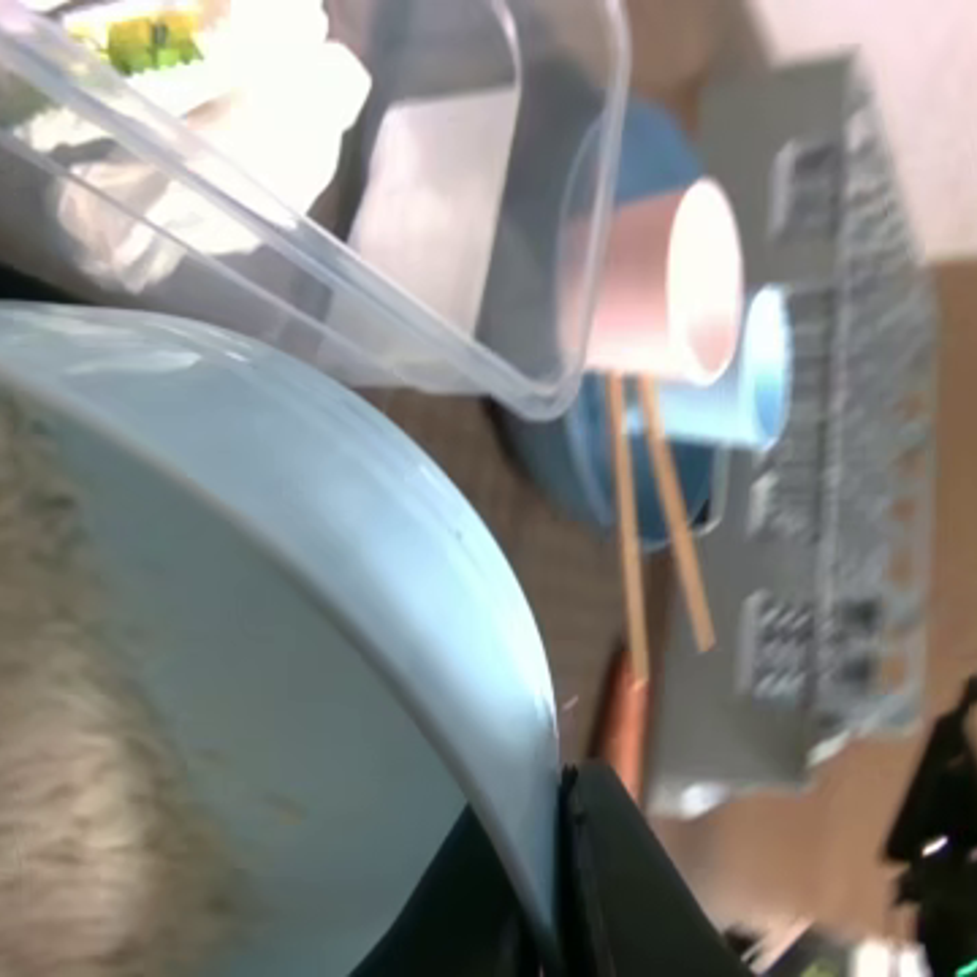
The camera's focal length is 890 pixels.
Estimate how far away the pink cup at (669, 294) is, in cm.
32.7
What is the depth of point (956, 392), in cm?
108.0
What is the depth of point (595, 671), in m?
0.469
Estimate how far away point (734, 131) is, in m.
0.576
